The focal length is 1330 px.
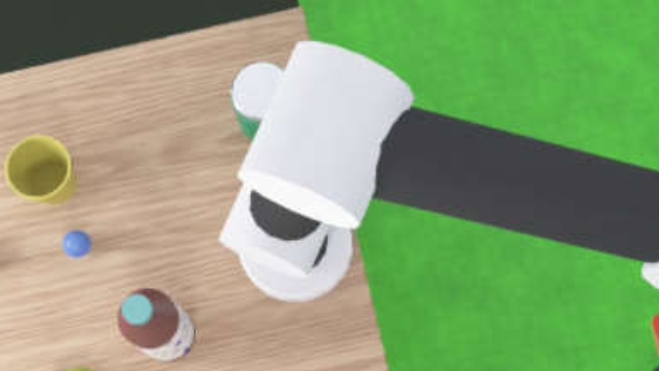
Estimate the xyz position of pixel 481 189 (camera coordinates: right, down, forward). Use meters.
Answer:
(0.117, 0.003, 1.024)

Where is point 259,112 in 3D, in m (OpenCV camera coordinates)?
(-0.078, -0.082, 1.512)

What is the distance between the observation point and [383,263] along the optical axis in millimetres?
2414

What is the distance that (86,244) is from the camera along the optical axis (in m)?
1.566

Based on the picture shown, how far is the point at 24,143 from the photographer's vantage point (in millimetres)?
1549

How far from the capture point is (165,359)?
60.28 inches

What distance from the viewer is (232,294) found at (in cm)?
156.9

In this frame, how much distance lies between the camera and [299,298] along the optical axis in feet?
5.031

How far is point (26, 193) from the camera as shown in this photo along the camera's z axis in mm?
1560

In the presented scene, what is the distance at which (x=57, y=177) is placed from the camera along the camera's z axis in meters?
1.608

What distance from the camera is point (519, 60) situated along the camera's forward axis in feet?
8.190

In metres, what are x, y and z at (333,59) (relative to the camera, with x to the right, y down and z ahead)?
(0.003, -0.093, 0.990)
